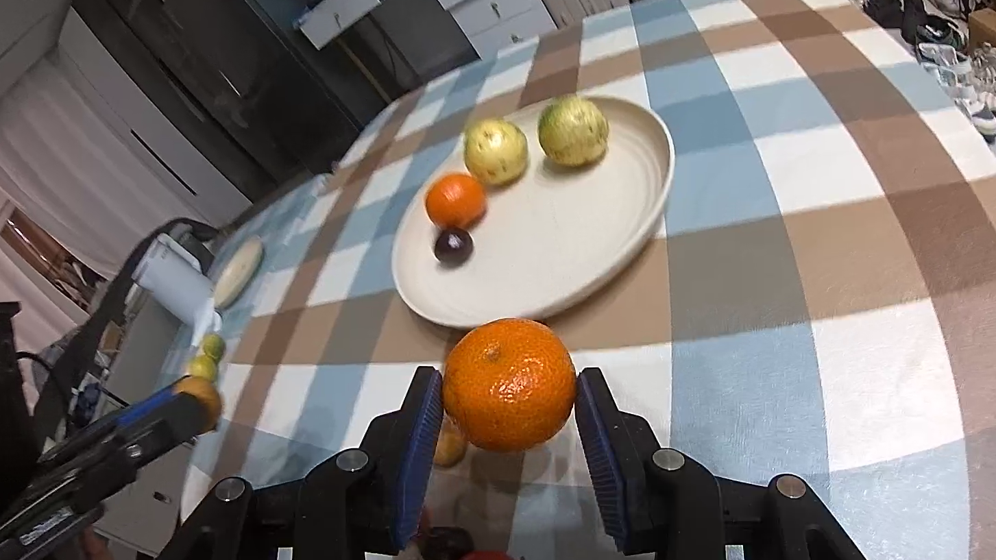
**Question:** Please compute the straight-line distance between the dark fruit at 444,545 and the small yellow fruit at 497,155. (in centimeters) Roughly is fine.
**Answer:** Roughly 25cm.

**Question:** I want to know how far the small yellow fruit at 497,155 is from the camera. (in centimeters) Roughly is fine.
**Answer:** Roughly 30cm.

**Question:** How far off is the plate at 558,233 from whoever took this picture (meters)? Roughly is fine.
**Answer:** Roughly 0.27m.

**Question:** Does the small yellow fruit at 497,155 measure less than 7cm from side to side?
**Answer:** Yes.

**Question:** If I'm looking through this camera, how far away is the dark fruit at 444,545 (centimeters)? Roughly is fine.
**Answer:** Roughly 16cm.

